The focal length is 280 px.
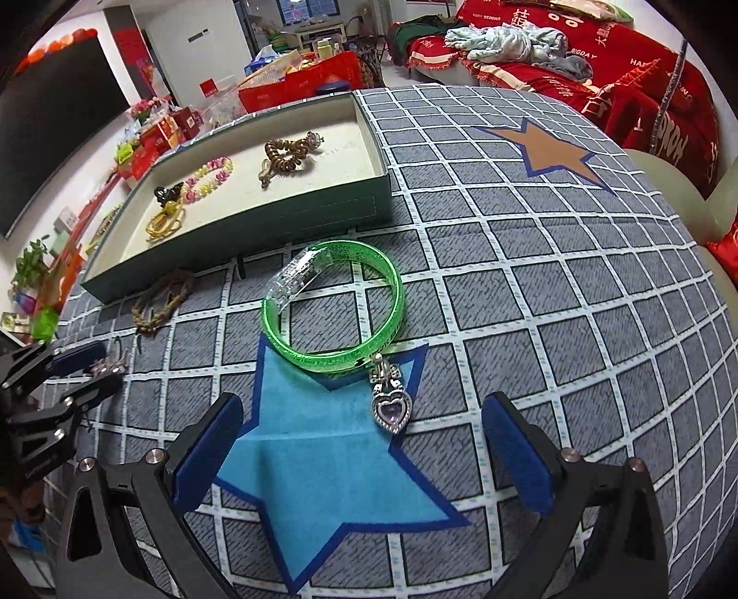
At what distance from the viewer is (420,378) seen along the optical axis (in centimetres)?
12.5

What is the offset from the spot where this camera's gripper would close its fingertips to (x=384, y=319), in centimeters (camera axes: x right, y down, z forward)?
(1.1, -3.4, 1.4)

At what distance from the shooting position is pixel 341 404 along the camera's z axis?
12.5 centimetres

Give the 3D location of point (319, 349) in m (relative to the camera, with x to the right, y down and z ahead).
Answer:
(-0.021, 0.017, 0.140)

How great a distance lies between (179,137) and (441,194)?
283.4 centimetres

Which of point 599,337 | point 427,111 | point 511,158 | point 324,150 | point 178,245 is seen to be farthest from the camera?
point 427,111

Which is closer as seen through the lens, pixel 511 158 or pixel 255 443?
pixel 255 443

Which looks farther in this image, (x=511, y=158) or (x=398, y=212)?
(x=511, y=158)

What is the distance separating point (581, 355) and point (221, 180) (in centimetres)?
32.9

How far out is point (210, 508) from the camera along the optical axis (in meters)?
0.104

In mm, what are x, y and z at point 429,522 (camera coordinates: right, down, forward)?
(28, 86, 93)

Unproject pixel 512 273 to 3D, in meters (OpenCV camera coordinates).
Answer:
(0.087, -0.024, 0.145)

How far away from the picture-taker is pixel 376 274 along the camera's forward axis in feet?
0.517

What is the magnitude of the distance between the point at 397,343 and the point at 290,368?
5.4 cm

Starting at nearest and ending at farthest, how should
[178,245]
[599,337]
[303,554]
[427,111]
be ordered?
[303,554] → [599,337] → [178,245] → [427,111]

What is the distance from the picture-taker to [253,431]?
124 millimetres

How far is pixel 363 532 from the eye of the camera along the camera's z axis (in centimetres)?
9.4

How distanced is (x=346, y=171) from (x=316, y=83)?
61.6 centimetres

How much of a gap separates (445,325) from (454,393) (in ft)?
0.113

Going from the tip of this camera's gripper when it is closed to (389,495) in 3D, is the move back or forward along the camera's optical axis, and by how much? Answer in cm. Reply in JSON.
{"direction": "back", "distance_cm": 2.7}

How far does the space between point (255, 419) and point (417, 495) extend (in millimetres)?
84

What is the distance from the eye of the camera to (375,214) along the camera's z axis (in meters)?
0.170

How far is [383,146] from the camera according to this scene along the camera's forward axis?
23.2 centimetres

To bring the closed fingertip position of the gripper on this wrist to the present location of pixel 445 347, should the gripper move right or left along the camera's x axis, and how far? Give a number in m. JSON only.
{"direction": "right", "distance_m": 0.039}

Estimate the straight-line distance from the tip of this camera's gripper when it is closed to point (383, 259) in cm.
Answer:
6.9

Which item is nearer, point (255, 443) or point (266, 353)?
point (255, 443)

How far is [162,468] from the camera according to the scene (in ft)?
0.190
